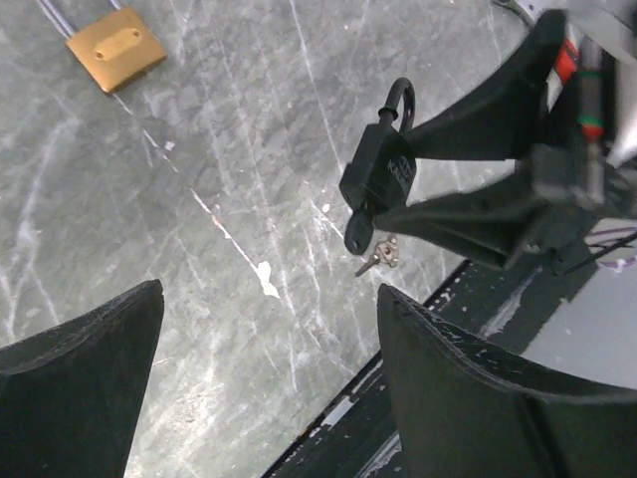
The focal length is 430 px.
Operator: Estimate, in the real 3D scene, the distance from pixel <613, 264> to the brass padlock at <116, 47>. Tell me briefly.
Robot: Taking depth into account, pixel <613, 264> and the brass padlock at <116, 47> are 57.4 cm apart.
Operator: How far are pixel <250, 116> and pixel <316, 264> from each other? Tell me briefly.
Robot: From pixel <250, 116> to pixel <316, 264> it is 13.9 cm.
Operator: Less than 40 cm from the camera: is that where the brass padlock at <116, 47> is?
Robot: yes
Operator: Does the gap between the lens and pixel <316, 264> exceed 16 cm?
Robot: yes
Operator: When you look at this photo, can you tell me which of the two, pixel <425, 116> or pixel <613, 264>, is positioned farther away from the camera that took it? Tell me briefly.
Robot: Out of pixel <425, 116> and pixel <613, 264>, the one further from the camera is pixel <613, 264>.
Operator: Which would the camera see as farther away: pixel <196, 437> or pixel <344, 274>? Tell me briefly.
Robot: From the camera's viewpoint, the farther of pixel <196, 437> and pixel <344, 274> is pixel <344, 274>.
